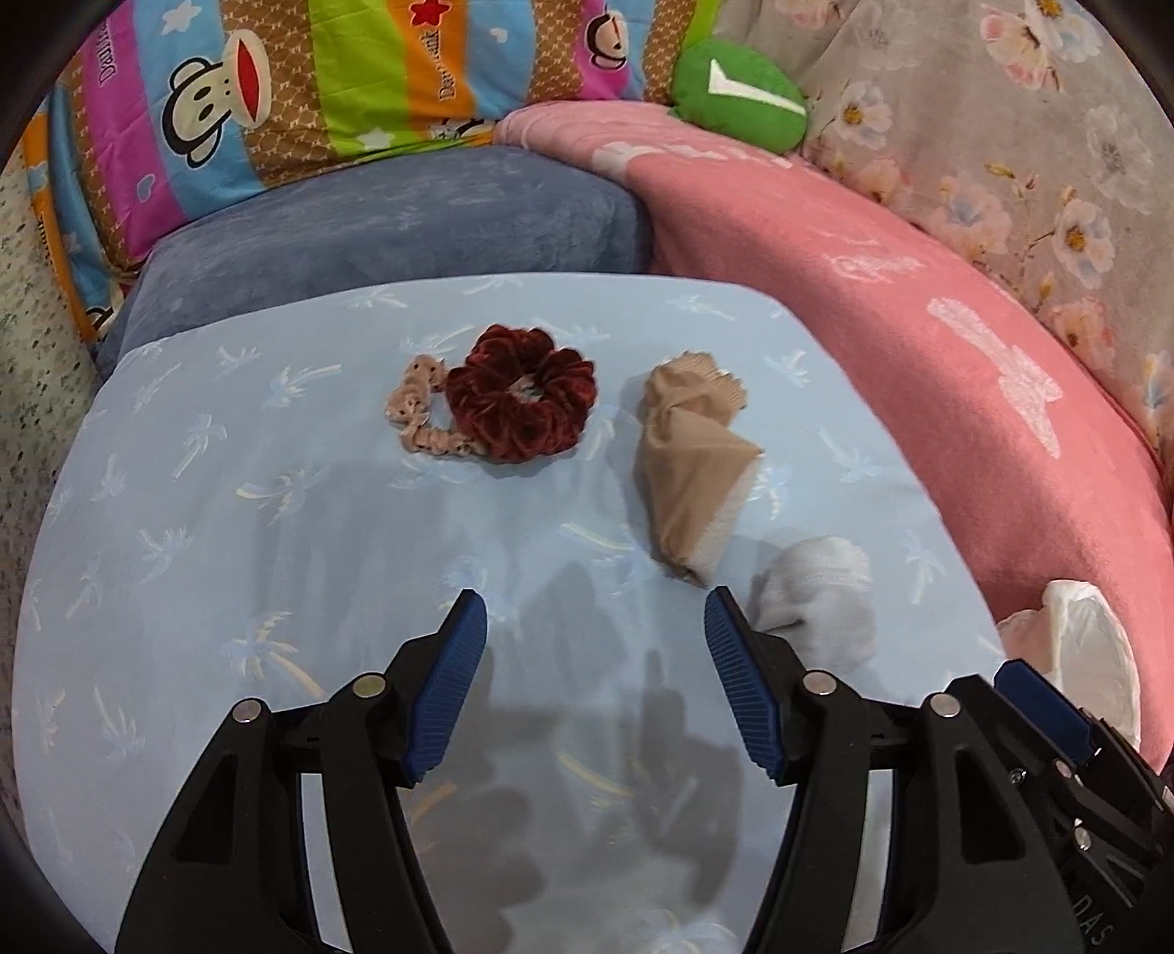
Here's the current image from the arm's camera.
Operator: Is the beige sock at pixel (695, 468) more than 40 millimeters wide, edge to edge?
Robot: yes
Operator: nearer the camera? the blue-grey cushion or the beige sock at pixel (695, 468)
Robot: the beige sock
